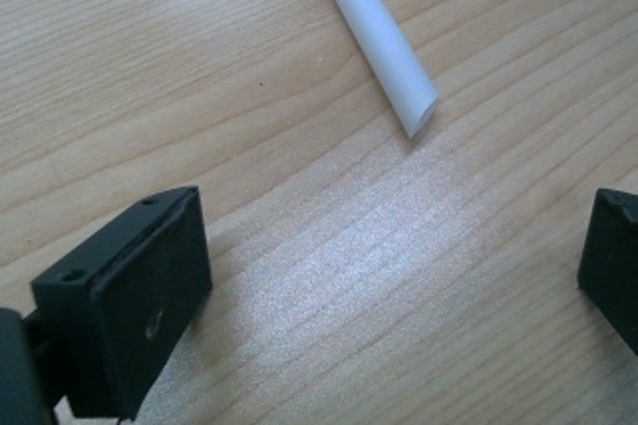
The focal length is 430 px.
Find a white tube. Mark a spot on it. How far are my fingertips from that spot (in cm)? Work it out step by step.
Where the fingertips would meet: pixel (405, 224), depth ≈ 11.2 cm
White tube: pixel (394, 62), depth ≈ 11.6 cm
Forward = object depth − fingertip depth = 11.6 − 11.2 = 0.4 cm
Right of the fingertips ≈ -0.3 cm
Down from the fingertips ≈ -4.3 cm
Distance = √(forward² + right² + down²) = √(0.4² + (-0.3)² + (-4.3)²) = 4.3 cm
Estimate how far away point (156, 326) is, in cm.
7.1
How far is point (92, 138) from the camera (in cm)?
11.6
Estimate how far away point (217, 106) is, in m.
0.120
